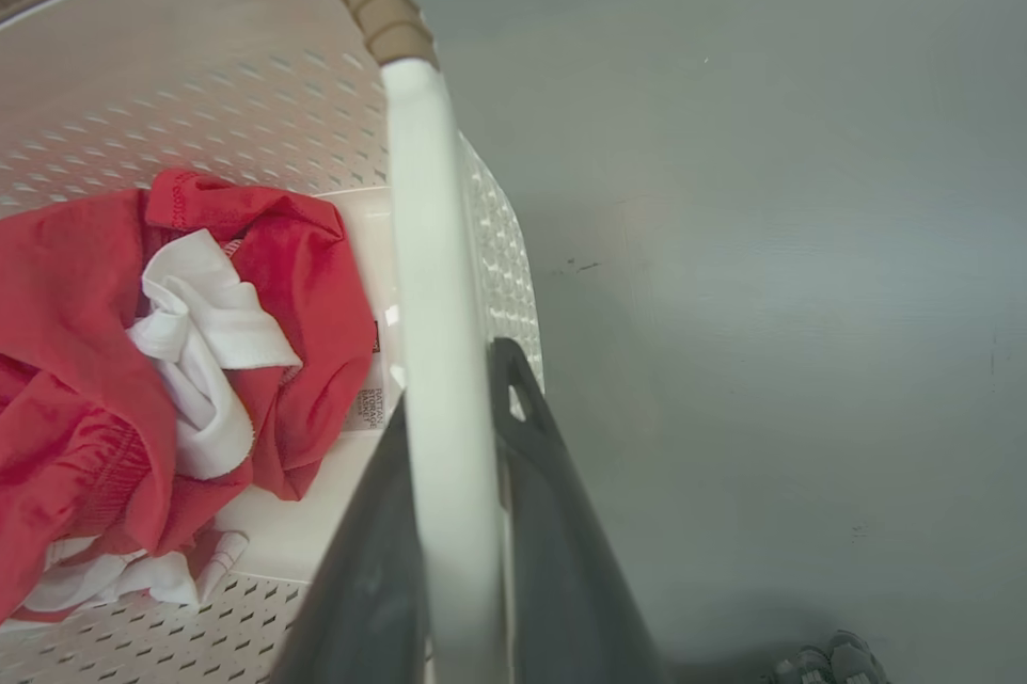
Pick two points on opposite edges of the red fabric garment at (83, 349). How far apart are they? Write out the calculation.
Actual span ≈ 13.0 cm
Opposite edges: (22, 215), (174, 549)
Span in pixels = √((174 − 22)² + (549 − 215)²) = 367 px
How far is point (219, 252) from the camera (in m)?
0.198
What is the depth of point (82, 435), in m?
0.163
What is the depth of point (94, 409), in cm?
16.5
